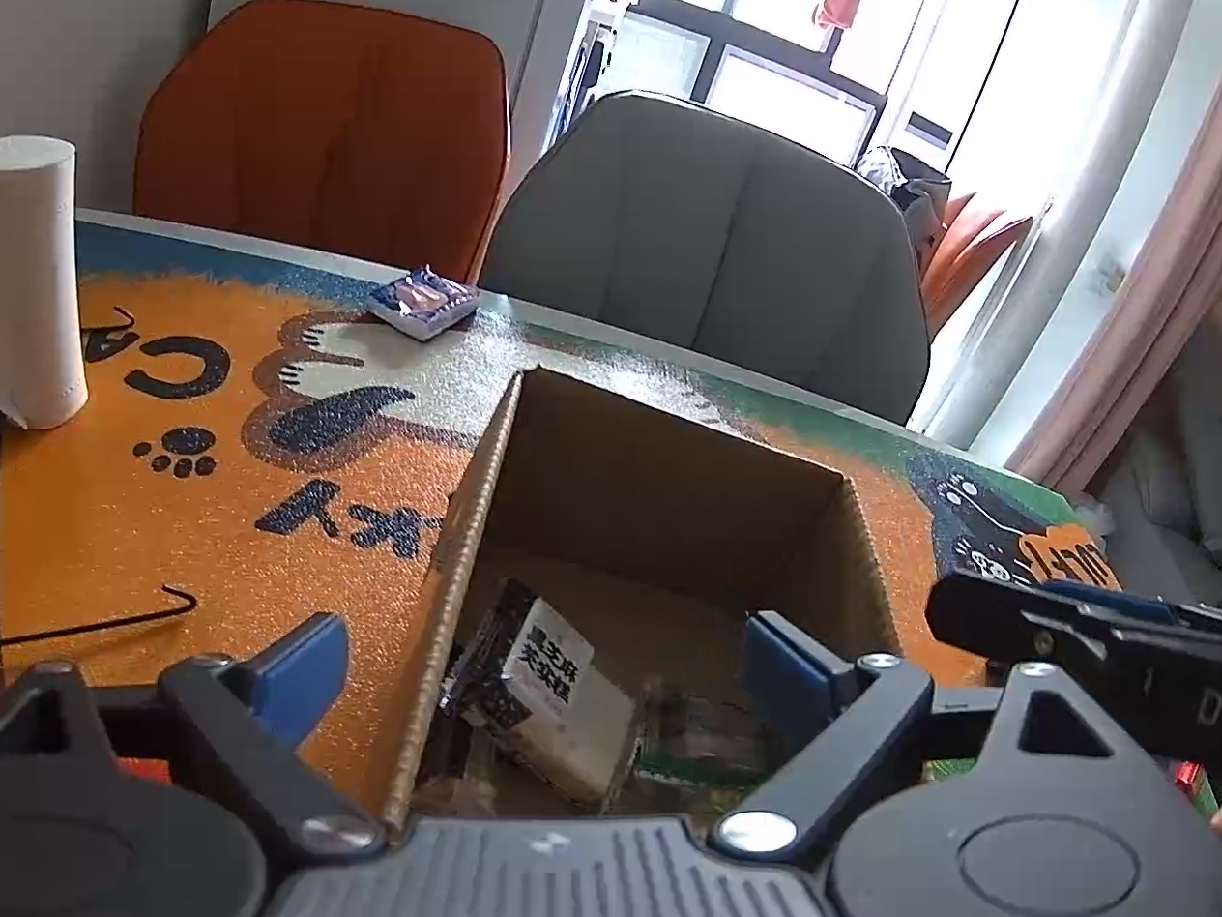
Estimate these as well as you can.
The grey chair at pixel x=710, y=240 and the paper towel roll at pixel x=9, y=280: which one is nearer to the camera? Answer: The paper towel roll.
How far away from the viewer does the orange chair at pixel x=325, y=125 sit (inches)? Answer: 30.2 in.
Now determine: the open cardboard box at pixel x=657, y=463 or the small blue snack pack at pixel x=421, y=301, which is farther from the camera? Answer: The small blue snack pack.
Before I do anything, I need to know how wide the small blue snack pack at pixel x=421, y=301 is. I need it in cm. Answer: 6.0 cm.
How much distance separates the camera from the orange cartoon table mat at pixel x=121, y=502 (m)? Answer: 0.295 m.
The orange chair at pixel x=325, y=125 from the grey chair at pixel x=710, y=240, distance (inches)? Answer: 18.4 in.
